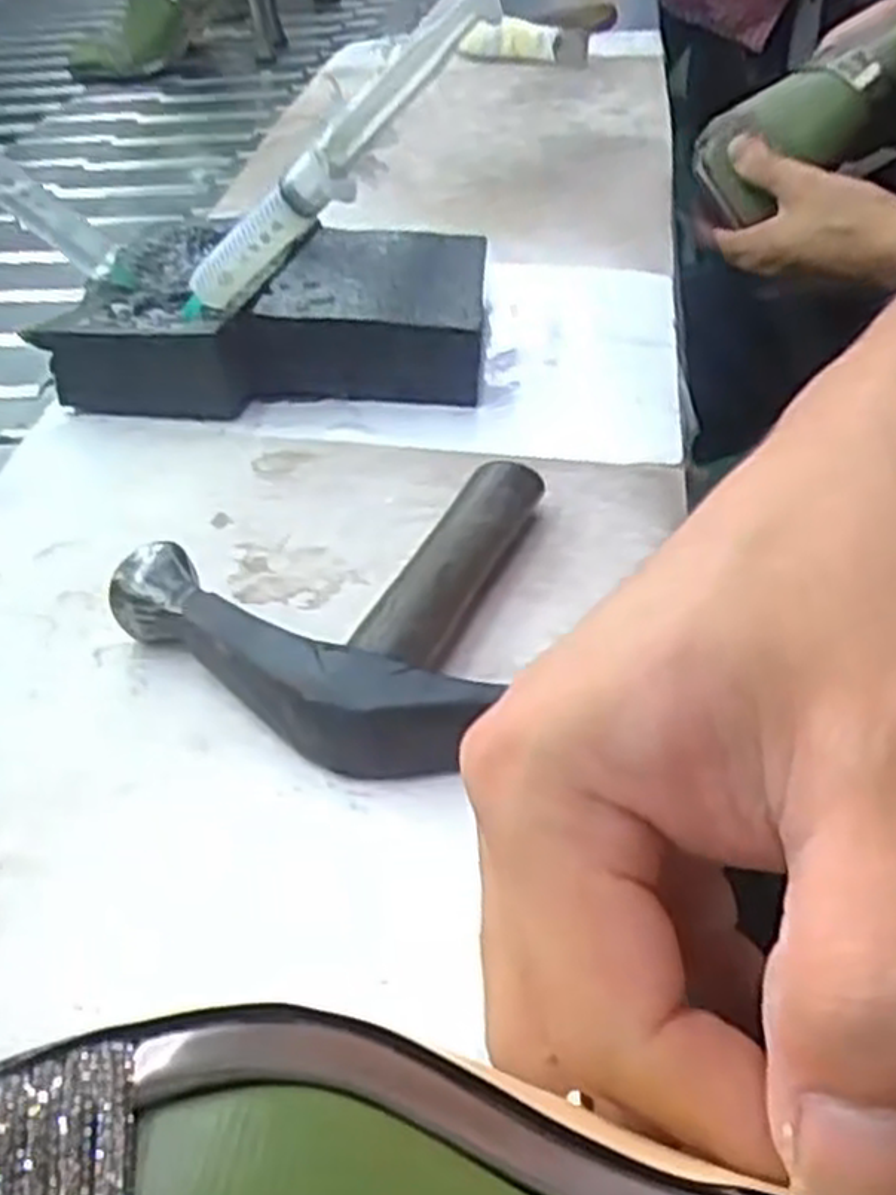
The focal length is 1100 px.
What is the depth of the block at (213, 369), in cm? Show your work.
Edge pixels: (22, 332), (485, 332)
Real size ≈ 19.1 cm
Size in pixels = 485 - 22 = 463 px
Depth = focal length * real size / size in pixels = 1100 * 19.1 / 463 = 45.4 cm
